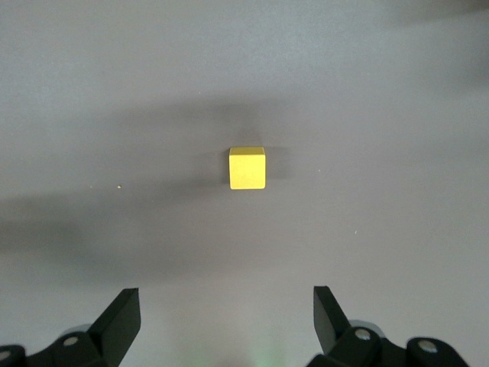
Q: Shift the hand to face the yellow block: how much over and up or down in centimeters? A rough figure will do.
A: Move 2 centimetres right and 6 centimetres up.
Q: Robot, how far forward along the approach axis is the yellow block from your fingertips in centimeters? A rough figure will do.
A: I'd say 25 centimetres.
